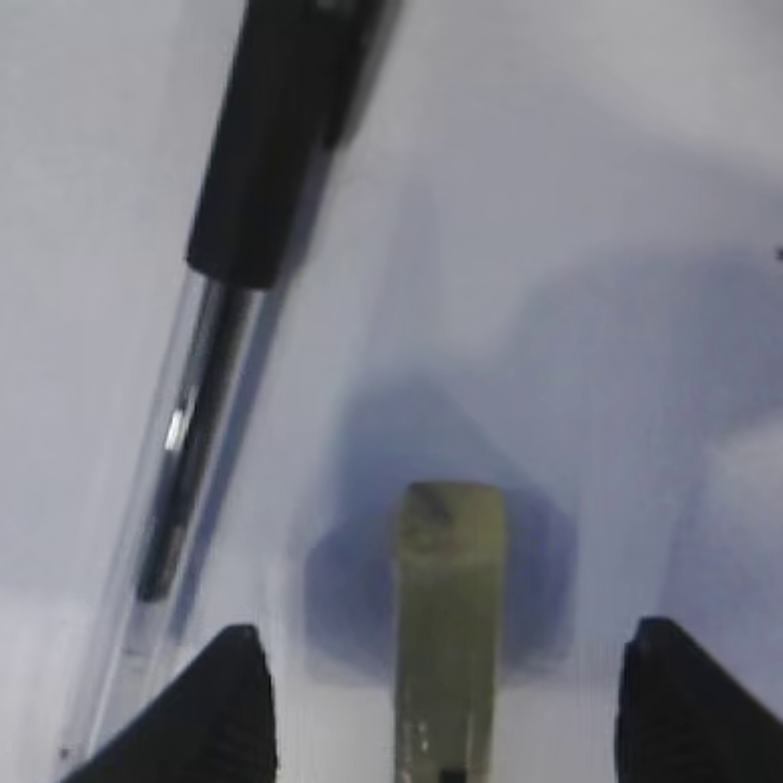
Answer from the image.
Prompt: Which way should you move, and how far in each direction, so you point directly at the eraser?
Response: right 0.1 cm; up 0.9 cm

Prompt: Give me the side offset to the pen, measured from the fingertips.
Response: left 2.6 cm

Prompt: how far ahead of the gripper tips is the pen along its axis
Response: roughly 1.1 cm

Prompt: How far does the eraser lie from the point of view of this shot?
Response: roughly 10.8 cm

